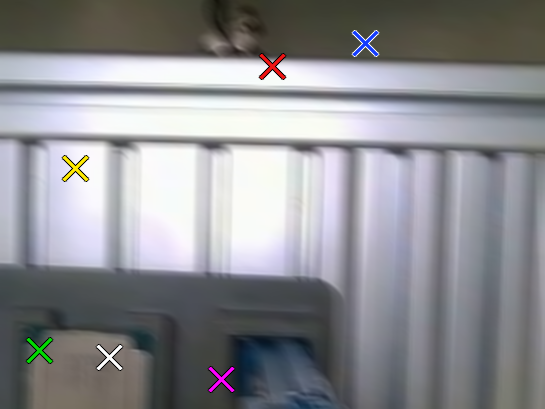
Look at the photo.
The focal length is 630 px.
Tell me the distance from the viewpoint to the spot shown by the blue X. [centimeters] About 109.4 cm.
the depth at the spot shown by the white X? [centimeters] About 24.4 cm.
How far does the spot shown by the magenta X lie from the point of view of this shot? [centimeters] About 25.4 cm.
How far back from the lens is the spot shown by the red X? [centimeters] About 27.3 cm.
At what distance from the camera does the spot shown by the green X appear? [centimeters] About 24.5 cm.
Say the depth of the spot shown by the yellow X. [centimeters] About 26.9 cm.
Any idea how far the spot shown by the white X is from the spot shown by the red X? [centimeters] About 13.8 cm.
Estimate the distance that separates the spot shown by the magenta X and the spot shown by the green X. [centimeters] About 7.4 cm.
